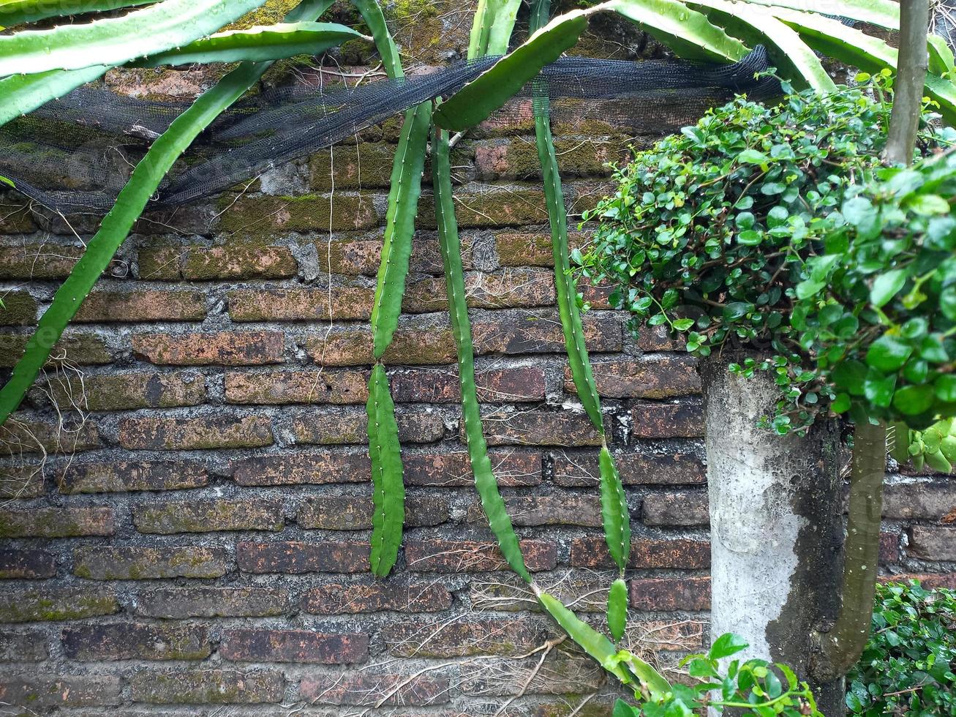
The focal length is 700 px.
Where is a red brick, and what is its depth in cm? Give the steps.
Pixel: (461, 638)
Opposite edges: (382, 638), (546, 636)
Apparent span = sqrt((546 - 382)^2 + (638 - 636)^2) = 164 px
True span ≈ 21.0 cm
Distance = focal length * true span / apparent span = 700 * 21.0 / 164 = 89.6 cm
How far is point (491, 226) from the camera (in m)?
0.911
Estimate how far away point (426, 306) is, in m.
0.903
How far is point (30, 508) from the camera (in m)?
0.903
